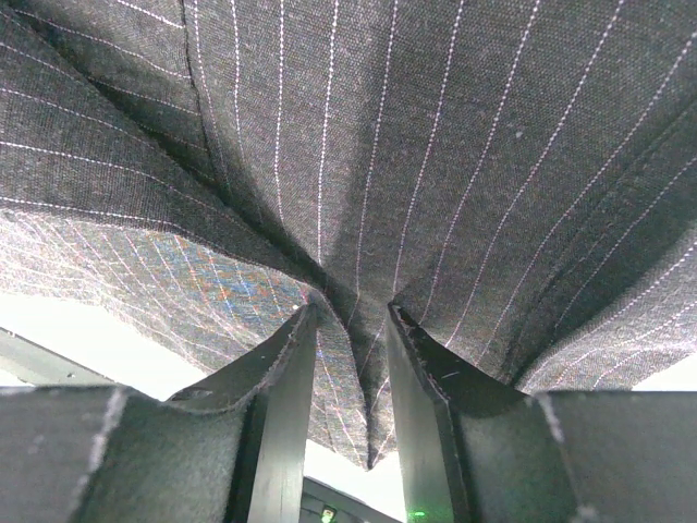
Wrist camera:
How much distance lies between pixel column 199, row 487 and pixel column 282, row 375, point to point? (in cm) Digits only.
3.7
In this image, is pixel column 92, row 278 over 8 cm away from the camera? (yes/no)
yes
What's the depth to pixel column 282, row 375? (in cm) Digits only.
8.6
